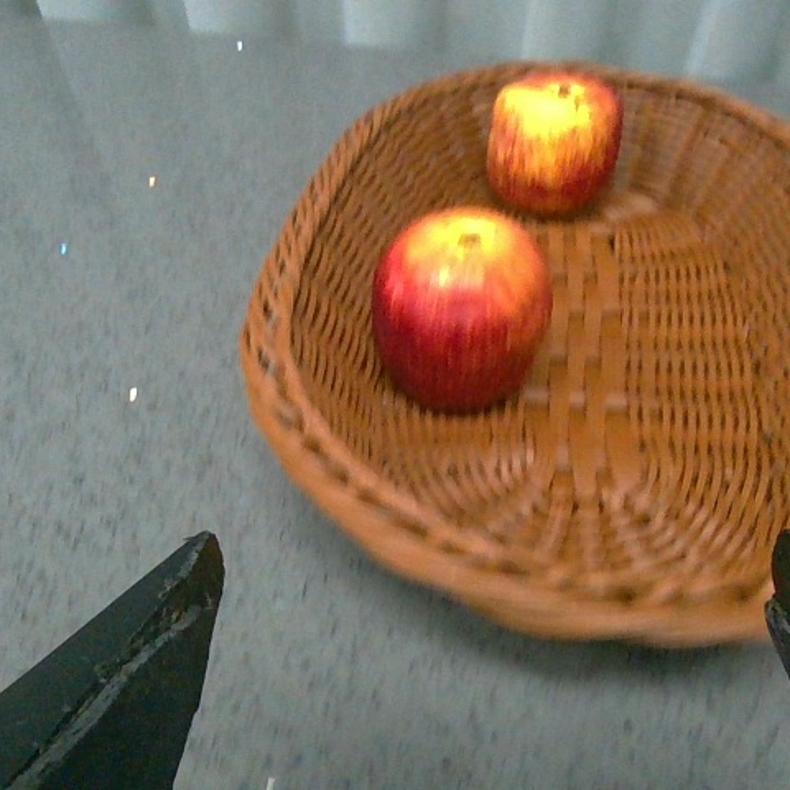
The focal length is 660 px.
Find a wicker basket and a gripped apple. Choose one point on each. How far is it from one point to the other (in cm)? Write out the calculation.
Wicker basket: pixel (739, 382), depth ≈ 27.7 cm
Gripped apple: pixel (461, 288), depth ≈ 22.6 cm
Difference across the image ≈ 12.4 cm
Depth difference = 27.7 − 22.6 = 5.1 cm
Straight-line distance = √(difference across the image² + depth difference²) = √(12.4² + 5.1²) = 13.4 cm
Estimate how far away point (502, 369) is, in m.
0.243
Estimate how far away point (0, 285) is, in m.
0.336
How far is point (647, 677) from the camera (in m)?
0.200
